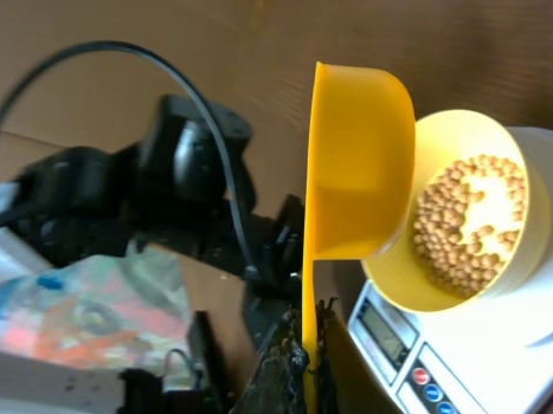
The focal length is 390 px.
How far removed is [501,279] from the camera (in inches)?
7.00

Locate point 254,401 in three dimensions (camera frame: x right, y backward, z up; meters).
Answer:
(-0.003, -0.061, -0.031)

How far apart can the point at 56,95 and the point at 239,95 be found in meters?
0.384

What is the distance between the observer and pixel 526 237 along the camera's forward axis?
171 mm

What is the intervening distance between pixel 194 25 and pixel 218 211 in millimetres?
697

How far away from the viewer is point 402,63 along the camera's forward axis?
39.8cm

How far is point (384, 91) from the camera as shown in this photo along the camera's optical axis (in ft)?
0.362

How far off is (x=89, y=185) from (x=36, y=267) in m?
0.077

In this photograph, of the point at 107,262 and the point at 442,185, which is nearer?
the point at 442,185

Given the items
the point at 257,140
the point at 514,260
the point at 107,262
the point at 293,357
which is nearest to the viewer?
the point at 293,357

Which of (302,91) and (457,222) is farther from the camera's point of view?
(302,91)

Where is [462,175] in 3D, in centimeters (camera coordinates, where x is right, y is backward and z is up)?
(12.5, -25.0, 2.1)

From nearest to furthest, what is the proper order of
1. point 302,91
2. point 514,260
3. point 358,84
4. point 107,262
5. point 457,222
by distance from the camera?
point 358,84 → point 514,260 → point 457,222 → point 302,91 → point 107,262

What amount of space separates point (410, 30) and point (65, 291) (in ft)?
3.387

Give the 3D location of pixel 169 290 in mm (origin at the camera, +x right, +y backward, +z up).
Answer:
(-309, -1139, -244)

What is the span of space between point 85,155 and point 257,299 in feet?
0.556

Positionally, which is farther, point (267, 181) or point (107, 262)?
point (107, 262)

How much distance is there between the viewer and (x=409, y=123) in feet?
0.355

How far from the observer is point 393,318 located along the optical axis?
0.303m

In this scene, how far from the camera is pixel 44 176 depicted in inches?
11.23

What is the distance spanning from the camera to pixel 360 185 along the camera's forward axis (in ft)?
0.338

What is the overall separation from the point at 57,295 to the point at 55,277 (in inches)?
2.11

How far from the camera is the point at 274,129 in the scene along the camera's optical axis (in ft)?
2.132
